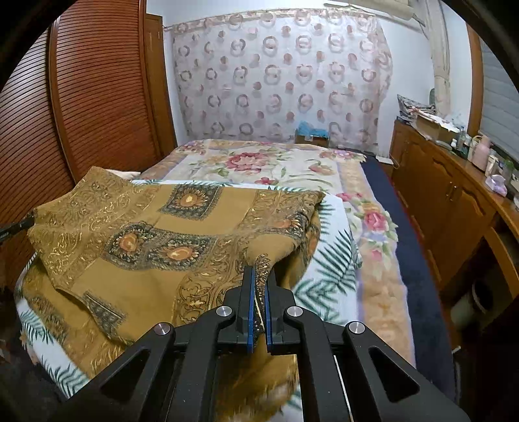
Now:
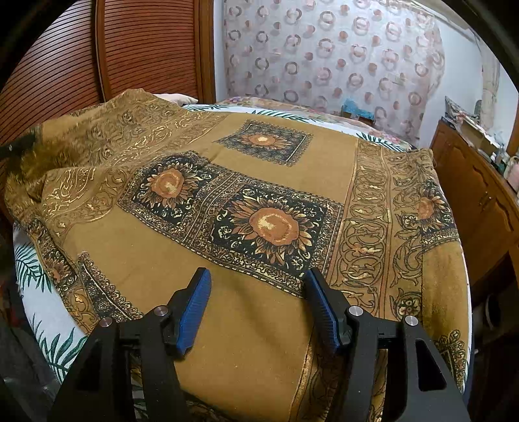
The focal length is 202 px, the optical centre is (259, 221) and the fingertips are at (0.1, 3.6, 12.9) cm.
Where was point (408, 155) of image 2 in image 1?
[300, 193]
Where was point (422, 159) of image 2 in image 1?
[308, 196]
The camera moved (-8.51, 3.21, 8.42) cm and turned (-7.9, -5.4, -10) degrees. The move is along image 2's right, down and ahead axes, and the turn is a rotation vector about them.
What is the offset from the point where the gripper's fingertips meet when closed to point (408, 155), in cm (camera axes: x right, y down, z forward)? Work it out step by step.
Match in image 1: (300, 193)
Lens distortion: too large to triangulate
Depth ≈ 20.1 cm
Right of the camera ≈ 19.8 cm
Down from the camera ≈ -8.7 cm
Offset = (right, down, depth) − fingertips = (19.8, -8.7, 20.1) − (0.1, 3.6, 12.9) = (19.7, -12.3, 7.2) cm
Would the fingertips close on that exact spot? no
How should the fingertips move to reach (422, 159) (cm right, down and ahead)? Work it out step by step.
Match in image 1: (308, 196)
Lens distortion: too large to triangulate
Depth ≈ 17.2 cm
Right of the camera ≈ 19.6 cm
Down from the camera ≈ -7.3 cm
Offset = (right, down, depth) − fingertips = (19.6, -7.3, 17.2) − (0.1, 3.6, 12.9) = (19.5, -10.9, 4.3) cm
Would the fingertips close on that exact spot? no
